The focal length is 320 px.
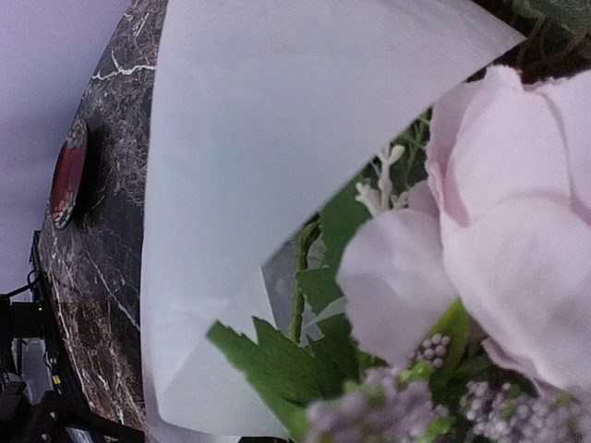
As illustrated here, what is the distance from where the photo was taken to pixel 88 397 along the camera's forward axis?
12.29 inches

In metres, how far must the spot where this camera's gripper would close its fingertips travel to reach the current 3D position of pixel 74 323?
0.39

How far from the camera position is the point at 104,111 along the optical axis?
0.35 m

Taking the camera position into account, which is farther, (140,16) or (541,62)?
(140,16)

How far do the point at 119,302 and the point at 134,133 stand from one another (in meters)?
0.17

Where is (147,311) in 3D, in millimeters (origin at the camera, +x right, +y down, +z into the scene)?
(-116, 74, 237)

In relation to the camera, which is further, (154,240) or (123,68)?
(123,68)

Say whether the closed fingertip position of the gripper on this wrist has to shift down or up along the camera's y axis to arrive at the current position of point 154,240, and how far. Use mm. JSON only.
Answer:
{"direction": "up", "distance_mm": 38}

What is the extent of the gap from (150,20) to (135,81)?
0.10m

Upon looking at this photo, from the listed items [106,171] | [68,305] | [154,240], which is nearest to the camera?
[154,240]

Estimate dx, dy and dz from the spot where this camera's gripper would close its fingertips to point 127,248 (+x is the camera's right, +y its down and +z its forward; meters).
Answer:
(-0.146, -0.027, 0.171)

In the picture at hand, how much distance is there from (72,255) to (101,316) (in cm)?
12.5

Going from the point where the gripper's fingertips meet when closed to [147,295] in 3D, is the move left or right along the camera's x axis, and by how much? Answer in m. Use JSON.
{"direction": "left", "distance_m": 0.115}

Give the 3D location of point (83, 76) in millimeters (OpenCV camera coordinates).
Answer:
(-355, -255, 433)

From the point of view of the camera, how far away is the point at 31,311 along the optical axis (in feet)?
1.28

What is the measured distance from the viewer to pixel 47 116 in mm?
426

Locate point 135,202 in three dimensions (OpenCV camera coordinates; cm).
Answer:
(-13.8, -1.8, 26.6)

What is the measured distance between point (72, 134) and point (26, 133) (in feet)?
0.49

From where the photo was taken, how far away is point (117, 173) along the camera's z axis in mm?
296

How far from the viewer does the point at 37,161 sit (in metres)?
0.45

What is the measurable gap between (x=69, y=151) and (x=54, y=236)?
144 mm

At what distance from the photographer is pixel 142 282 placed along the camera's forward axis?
0.801 feet

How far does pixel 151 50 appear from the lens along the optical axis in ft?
0.98

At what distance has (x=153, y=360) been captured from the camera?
22.4cm

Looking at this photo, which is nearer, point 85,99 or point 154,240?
point 154,240

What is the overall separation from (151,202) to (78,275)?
0.21m

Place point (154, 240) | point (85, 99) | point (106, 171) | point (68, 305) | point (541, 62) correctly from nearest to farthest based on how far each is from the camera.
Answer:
point (541, 62) < point (154, 240) < point (106, 171) < point (68, 305) < point (85, 99)
